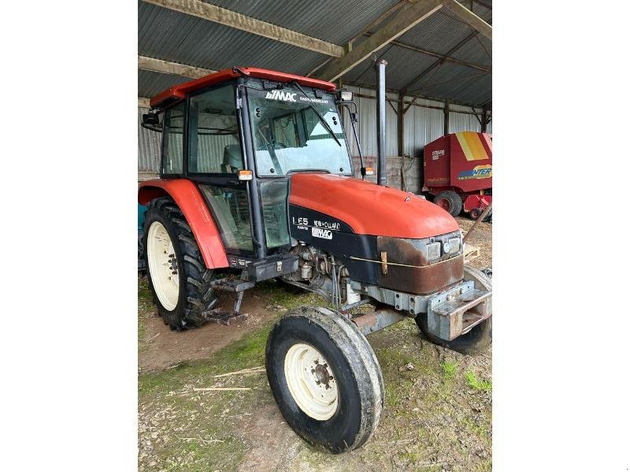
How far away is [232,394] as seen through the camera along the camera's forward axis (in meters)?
2.61

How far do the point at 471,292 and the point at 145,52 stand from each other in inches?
238

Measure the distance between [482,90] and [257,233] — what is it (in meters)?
14.2

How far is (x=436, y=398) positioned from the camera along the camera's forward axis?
2.53 meters

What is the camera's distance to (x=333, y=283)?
277 cm

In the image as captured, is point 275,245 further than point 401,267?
Yes

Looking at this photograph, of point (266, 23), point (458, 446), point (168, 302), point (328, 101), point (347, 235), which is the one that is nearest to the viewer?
point (458, 446)

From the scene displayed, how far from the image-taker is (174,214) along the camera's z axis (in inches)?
137

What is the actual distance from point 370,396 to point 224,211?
1.88 m

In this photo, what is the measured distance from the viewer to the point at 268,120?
288 cm

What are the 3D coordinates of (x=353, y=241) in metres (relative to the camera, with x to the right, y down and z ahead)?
(0.24, 0.04, 2.52)

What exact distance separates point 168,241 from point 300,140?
1665 mm

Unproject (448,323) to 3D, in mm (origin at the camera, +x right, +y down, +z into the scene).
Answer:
(726, 478, 2184)

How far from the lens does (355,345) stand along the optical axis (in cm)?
197

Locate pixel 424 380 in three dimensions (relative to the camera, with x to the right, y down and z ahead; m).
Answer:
(0.74, 0.98, 2.72)

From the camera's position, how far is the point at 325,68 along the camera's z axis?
803cm

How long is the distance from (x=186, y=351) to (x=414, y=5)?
6.25m

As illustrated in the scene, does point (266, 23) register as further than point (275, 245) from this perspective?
Yes

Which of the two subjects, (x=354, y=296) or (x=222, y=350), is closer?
(x=354, y=296)

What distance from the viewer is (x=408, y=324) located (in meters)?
3.61

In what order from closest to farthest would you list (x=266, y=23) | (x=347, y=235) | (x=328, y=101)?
(x=347, y=235) < (x=328, y=101) < (x=266, y=23)

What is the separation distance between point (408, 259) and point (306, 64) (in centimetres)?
665

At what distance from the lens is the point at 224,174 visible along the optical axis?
120 inches
